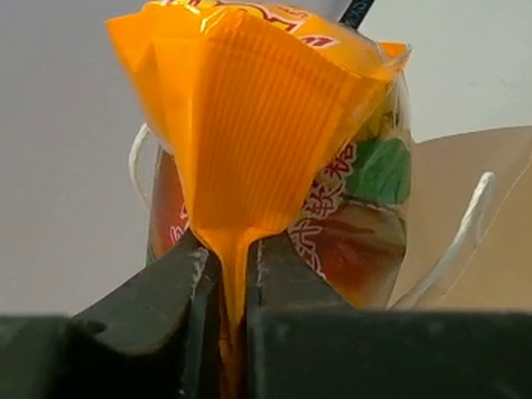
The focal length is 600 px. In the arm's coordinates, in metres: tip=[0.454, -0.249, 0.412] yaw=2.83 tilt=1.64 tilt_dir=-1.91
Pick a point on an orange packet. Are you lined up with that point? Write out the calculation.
Orange packet: at (253, 109)
Spot straight below the gripper: (242, 220)
Gap right in the image ≈ 0.018 m
Gap up in the image ≈ -0.003 m
Image right, in the arm's axes = (cos(yaw), sin(yaw)) = (cos(2.83), sin(2.83)) = (-0.952, 0.307)
Image up, in the arm's axes = (-sin(yaw), cos(yaw)) = (-0.307, -0.952)
Move = gap right * image right + gap up * image up = 0.018 * (-0.952, 0.307) + (-0.003) * (-0.307, -0.952) = (-0.016, 0.008) m
New position = tip + move = (0.454, -0.249) + (-0.016, 0.008) = (0.438, -0.241) m
Length of the move = sqrt((-0.016)^2 + 0.008^2) = 0.018 m
Lined up (within 0.02 m)? 0.018 < 0.02, so yes
